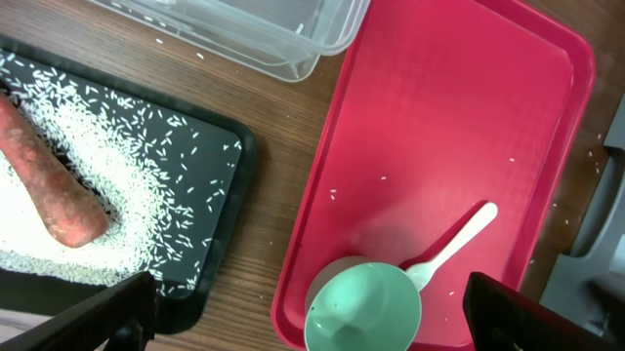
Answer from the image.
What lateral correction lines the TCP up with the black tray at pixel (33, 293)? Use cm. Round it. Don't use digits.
Twenty-two centimetres to the left.
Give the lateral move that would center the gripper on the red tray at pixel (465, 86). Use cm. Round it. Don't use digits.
Sixteen centimetres to the right.
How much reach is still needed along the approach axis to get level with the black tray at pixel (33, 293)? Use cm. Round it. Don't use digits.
Eleven centimetres.
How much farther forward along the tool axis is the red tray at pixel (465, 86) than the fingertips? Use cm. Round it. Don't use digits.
Twenty-eight centimetres.
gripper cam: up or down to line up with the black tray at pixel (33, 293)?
Down.
